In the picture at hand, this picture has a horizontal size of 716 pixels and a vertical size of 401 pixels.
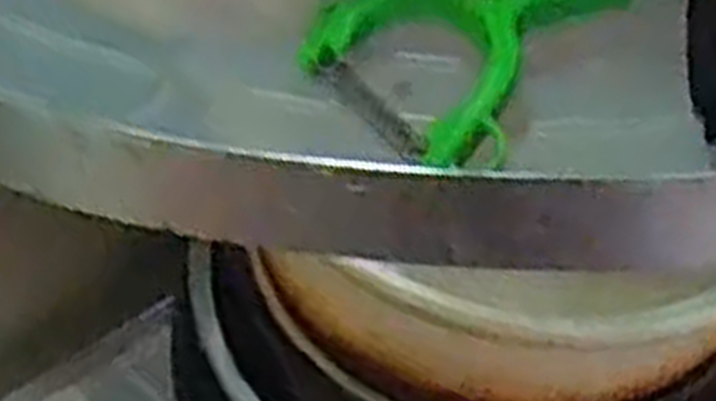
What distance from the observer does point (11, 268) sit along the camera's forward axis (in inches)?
22.98

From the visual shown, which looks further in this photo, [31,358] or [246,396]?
[31,358]

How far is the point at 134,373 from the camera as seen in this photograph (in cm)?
60.2

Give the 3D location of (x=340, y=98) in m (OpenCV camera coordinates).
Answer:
(-0.004, -0.027, 0.355)

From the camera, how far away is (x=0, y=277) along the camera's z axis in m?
0.58

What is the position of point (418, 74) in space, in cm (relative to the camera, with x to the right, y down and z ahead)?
(1.6, -3.3, 35.6)

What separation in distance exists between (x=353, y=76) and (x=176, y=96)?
0.154ft

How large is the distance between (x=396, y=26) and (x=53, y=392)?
0.32m

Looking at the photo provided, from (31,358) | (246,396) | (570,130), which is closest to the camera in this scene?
(570,130)

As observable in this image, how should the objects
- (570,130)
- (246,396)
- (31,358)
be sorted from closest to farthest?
(570,130) < (246,396) < (31,358)

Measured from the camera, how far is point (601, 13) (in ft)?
1.14

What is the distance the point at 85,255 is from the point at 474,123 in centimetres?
32.5

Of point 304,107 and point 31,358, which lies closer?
point 304,107

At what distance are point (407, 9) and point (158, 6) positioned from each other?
6.6 centimetres

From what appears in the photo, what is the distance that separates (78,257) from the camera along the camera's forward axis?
60.7 cm

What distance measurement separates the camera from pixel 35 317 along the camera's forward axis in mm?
605

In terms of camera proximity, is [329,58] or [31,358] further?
[31,358]

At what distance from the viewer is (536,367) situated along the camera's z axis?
1.274 feet

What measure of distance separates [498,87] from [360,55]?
0.151 ft

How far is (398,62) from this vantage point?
0.35 m

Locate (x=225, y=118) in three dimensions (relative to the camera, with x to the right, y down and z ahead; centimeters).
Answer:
(-3.4, -2.1, 35.8)

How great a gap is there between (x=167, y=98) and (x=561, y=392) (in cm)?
14.2

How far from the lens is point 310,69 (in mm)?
356
